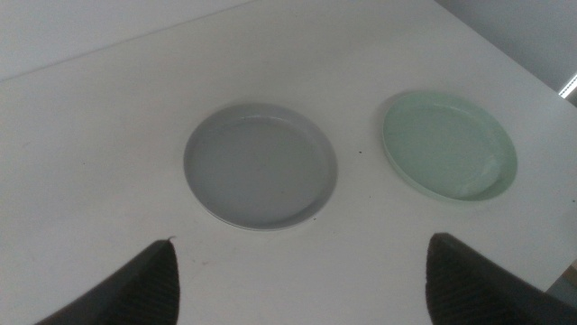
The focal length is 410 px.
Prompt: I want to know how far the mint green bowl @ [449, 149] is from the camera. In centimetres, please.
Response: The camera is 56.3 centimetres from the mint green bowl @ [449, 149].

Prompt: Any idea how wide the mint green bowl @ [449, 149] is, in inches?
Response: Somewhere near 7.1 inches.

